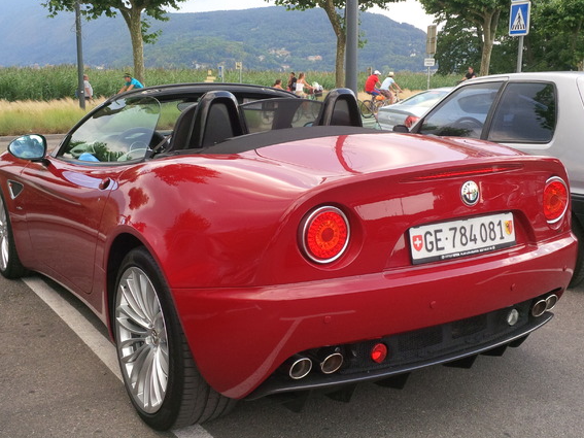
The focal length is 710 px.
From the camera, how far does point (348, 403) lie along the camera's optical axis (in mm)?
3060

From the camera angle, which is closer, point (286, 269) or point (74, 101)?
point (286, 269)

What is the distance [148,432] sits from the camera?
2835 mm

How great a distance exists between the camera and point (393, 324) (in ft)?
8.05

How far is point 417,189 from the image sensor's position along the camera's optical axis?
2.55 m

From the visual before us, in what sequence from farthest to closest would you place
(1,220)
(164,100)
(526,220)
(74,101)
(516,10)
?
1. (74,101)
2. (516,10)
3. (1,220)
4. (164,100)
5. (526,220)

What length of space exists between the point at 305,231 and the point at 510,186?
953 mm

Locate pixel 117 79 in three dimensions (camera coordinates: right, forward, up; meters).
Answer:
(-7.96, 32.38, 6.36)

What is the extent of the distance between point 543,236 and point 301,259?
119 centimetres

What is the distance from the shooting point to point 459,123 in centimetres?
606

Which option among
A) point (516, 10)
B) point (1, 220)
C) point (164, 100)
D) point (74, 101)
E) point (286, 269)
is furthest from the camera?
point (74, 101)

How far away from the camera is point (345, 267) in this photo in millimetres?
2402

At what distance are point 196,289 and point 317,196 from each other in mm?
532

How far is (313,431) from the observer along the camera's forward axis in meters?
2.83

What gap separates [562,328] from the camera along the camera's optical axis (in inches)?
163

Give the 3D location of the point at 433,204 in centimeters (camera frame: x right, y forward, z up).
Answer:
(51, 257, 5)

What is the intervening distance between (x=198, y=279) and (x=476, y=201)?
1.08 metres

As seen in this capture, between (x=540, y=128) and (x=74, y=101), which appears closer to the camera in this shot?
(x=540, y=128)

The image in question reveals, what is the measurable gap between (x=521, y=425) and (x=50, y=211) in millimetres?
2658

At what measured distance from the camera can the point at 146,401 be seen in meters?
2.85

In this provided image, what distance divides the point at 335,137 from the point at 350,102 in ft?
2.11

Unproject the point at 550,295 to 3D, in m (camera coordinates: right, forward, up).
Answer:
(1.10, 3.00, -0.32)

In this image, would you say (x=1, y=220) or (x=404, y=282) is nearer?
(x=404, y=282)
